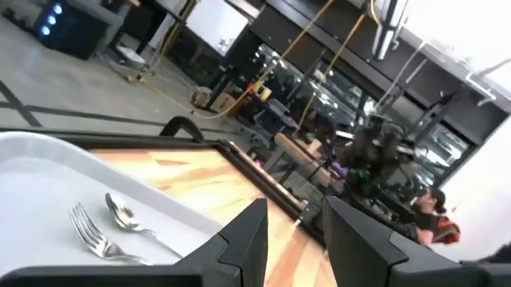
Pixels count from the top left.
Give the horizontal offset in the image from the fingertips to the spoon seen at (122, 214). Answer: left: 19.3 cm
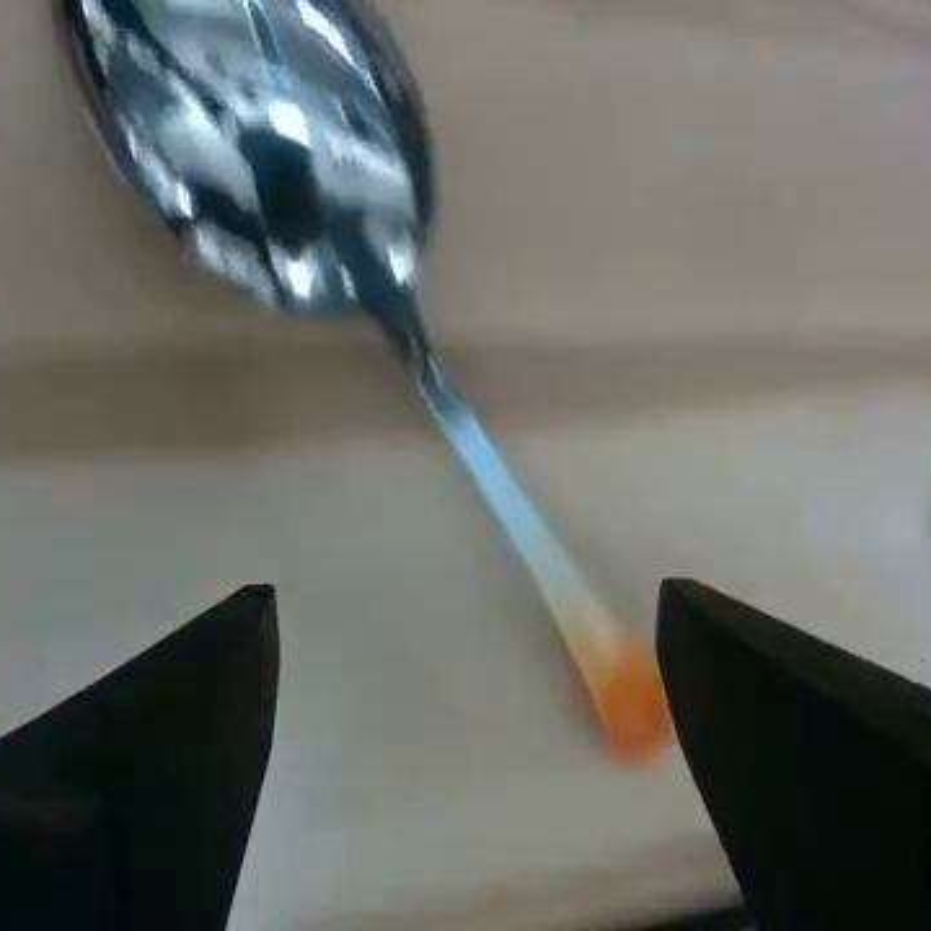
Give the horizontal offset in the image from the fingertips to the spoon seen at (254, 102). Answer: left: 2.8 cm
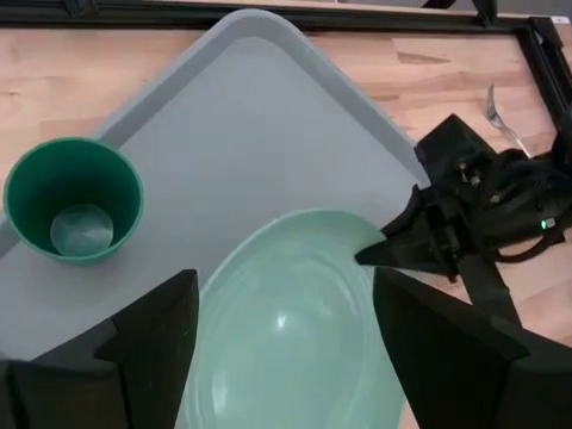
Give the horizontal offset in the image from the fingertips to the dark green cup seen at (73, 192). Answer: left: 15.3 cm
